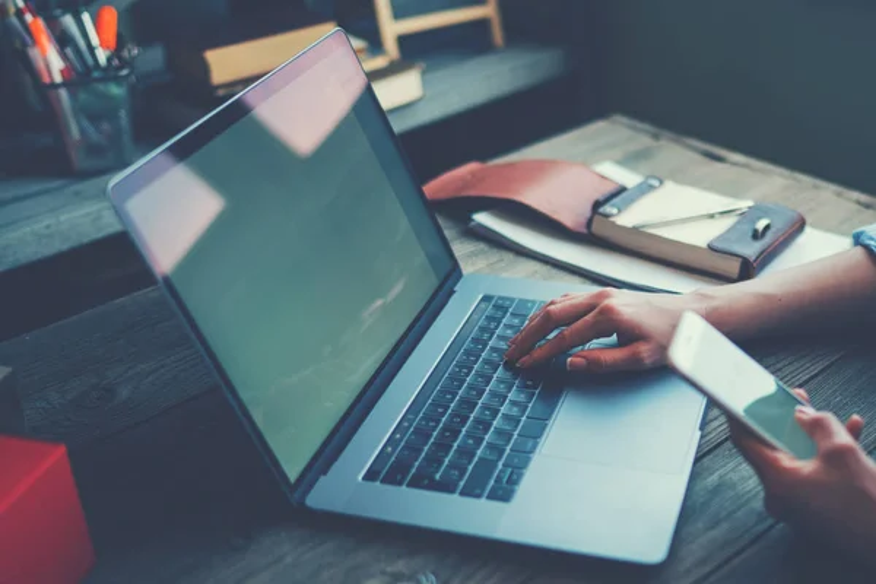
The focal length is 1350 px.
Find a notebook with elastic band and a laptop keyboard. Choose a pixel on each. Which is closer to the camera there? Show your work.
Notebook with elastic band: pixel (632, 213), depth ~ 122.7 cm
Laptop keyboard: pixel (472, 415), depth ~ 99.3 cm
Compare the depths: 99.3 < 122.7
Closer: laptop keyboard
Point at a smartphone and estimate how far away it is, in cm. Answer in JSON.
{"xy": [738, 384], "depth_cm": 89.0}
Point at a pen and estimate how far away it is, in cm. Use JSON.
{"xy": [54, 76], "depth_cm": 143.0}
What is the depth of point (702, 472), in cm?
95.4
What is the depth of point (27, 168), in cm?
153.1
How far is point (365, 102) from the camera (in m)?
1.111
